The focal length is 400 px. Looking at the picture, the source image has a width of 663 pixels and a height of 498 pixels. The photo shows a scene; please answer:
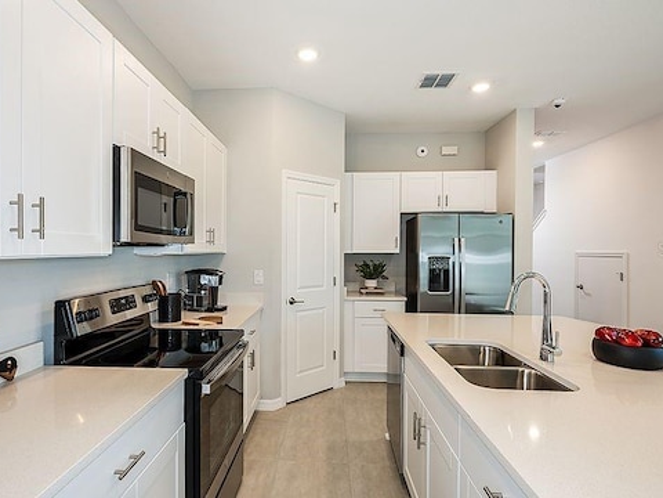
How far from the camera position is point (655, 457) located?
94 centimetres

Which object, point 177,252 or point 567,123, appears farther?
point 567,123

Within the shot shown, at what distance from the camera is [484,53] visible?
9.53 feet

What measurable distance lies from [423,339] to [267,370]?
1.73m

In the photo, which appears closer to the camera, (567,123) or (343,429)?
(343,429)

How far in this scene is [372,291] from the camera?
447 cm

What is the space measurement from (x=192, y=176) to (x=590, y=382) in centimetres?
225

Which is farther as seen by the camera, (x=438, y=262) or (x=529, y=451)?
(x=438, y=262)

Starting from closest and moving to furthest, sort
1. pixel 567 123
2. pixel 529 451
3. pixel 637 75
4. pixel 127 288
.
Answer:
pixel 529 451 < pixel 127 288 < pixel 637 75 < pixel 567 123

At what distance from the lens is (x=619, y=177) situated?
5.01 m

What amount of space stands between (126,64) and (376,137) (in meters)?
3.56

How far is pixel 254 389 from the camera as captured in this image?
3008mm

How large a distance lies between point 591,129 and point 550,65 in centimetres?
219

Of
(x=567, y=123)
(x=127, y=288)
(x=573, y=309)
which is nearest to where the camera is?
(x=127, y=288)

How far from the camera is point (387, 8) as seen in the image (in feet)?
7.60

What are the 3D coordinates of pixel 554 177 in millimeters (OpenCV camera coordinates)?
(3431, -1103, 6535)

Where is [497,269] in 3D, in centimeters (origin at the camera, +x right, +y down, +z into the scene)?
(161, 20, 407)

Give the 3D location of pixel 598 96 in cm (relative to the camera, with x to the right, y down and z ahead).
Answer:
(236, -136, 378)

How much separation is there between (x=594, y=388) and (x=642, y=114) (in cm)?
412

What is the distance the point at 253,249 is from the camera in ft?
11.1

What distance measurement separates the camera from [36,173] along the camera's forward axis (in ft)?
3.50

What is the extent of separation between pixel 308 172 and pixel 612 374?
272cm

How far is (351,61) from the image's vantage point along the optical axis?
2.96m
